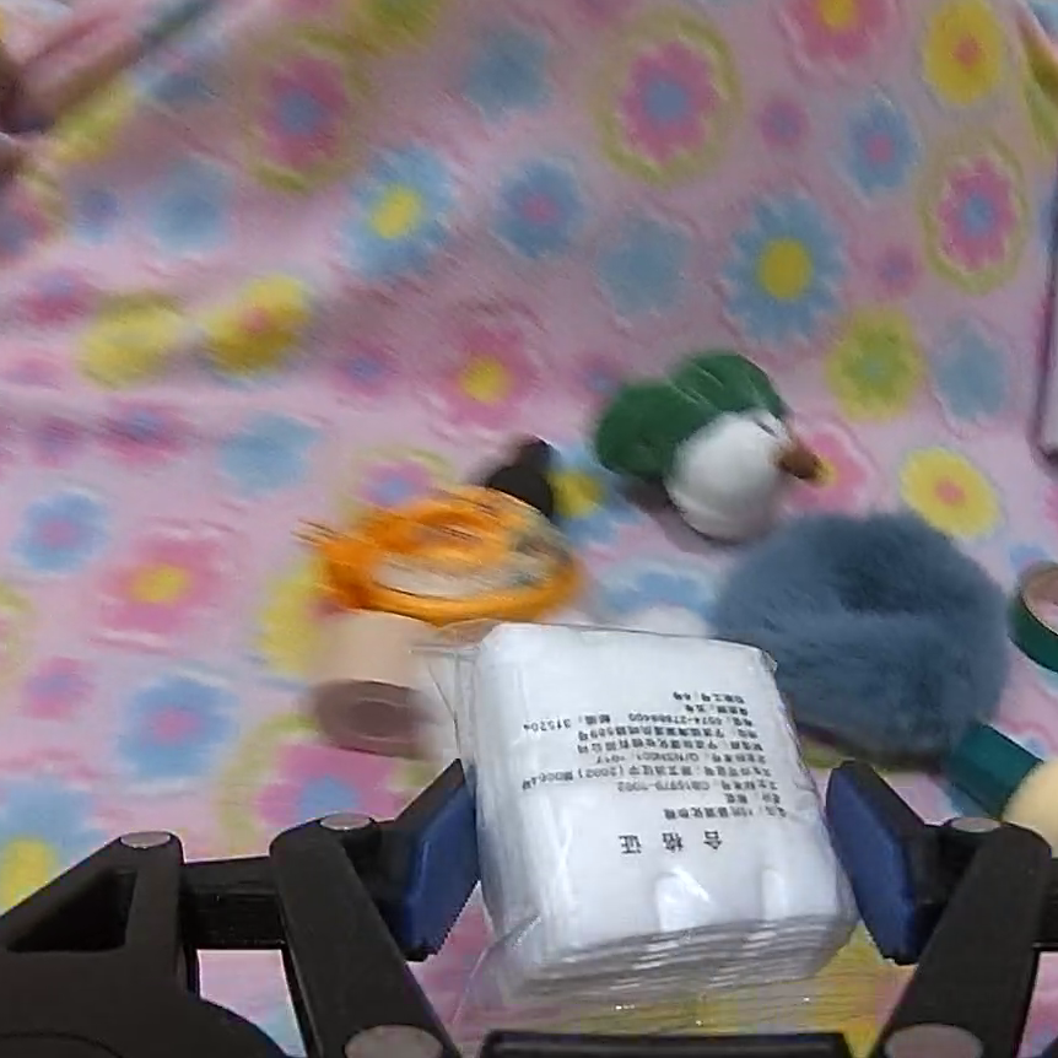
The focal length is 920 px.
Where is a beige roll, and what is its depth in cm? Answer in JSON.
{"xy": [367, 706], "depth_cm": 26.4}
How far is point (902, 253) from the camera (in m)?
0.43
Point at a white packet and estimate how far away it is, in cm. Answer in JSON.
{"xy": [649, 811], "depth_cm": 12.0}
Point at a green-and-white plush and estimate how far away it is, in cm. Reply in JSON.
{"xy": [722, 453], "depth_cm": 34.5}
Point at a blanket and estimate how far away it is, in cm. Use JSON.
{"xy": [168, 318], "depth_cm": 38.6}
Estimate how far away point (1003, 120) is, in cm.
40.5
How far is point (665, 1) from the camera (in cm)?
37.1
